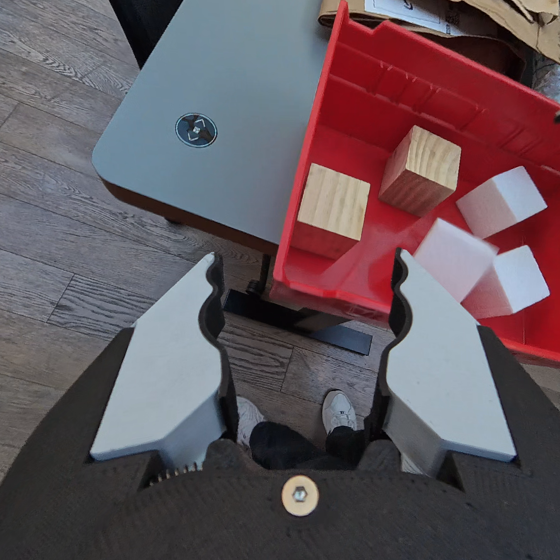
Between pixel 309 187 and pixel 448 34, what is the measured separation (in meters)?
0.260

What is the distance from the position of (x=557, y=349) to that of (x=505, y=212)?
0.438 ft

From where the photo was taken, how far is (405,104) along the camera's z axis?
0.271 metres

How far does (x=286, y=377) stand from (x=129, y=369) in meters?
1.063

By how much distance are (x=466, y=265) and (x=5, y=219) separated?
4.321ft

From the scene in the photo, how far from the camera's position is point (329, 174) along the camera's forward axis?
0.237 m

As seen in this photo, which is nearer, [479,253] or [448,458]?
[448,458]

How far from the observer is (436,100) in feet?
0.855

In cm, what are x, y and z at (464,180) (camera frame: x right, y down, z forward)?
(20.7, -11.1, 32.7)

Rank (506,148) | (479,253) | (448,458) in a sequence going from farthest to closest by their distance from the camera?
(506,148)
(479,253)
(448,458)

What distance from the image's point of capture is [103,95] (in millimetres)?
1231

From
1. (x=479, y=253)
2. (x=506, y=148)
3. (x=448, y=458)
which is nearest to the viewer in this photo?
(x=448, y=458)

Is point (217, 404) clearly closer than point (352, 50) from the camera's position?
Yes

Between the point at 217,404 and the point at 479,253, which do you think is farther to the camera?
the point at 479,253

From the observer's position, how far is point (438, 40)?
33.0cm

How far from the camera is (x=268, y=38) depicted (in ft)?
1.070

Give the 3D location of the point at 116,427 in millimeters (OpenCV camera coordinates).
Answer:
(-33, 30, 68)

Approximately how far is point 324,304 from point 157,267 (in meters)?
1.014

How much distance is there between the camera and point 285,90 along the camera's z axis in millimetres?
315

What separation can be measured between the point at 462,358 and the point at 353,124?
0.288 metres

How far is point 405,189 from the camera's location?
27.3 centimetres

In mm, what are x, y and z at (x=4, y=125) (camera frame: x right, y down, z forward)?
(-911, -520, 1144)

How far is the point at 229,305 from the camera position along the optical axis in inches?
42.60
